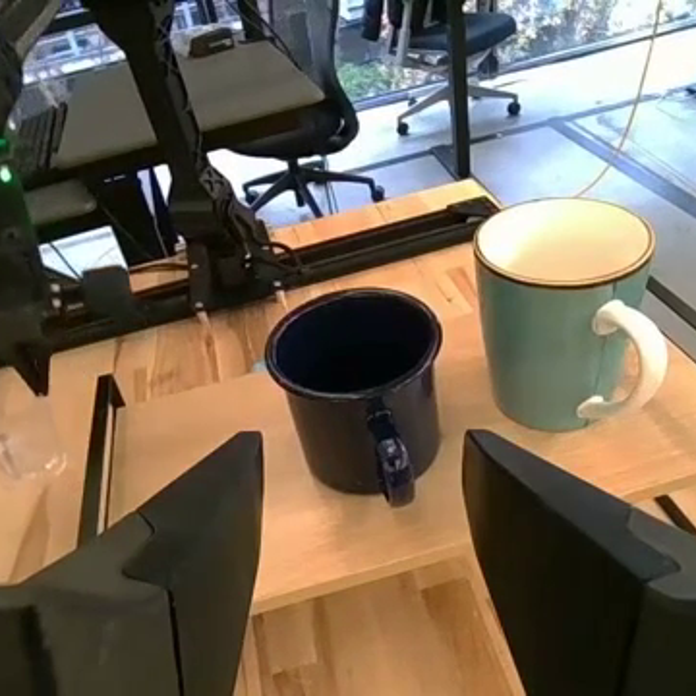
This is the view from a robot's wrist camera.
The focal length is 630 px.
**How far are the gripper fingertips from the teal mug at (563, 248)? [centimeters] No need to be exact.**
28 cm

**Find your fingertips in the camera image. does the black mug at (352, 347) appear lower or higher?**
higher

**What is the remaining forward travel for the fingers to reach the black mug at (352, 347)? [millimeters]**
290 mm

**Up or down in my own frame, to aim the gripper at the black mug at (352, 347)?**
down

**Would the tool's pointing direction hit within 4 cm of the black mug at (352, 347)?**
no

